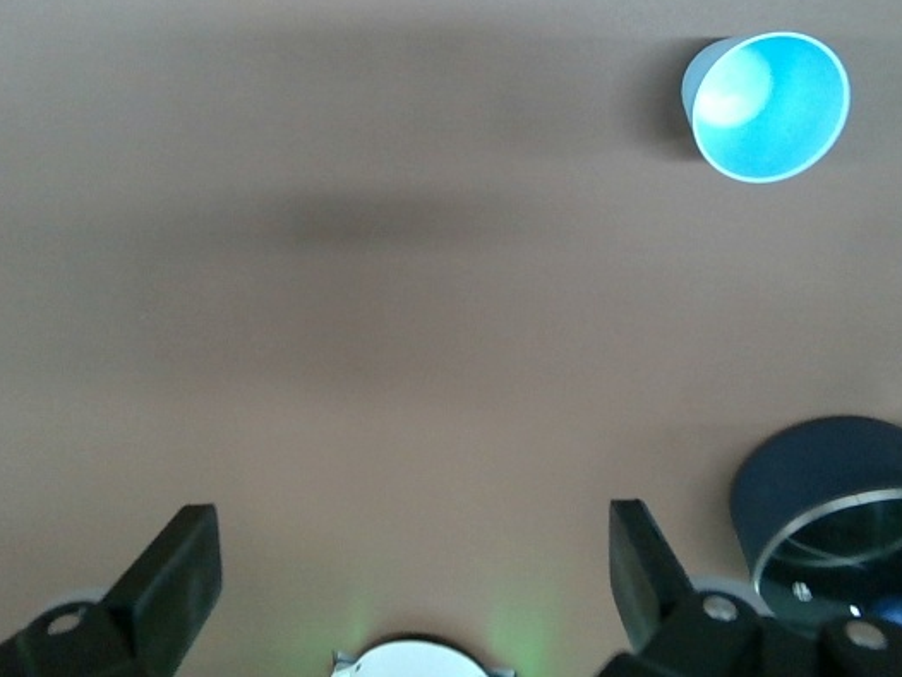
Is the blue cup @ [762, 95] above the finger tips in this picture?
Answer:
yes
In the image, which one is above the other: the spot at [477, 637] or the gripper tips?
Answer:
the gripper tips
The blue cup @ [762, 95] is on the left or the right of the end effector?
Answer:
right
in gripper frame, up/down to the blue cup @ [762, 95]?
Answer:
137 mm up
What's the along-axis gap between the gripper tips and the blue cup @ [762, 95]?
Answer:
259 mm
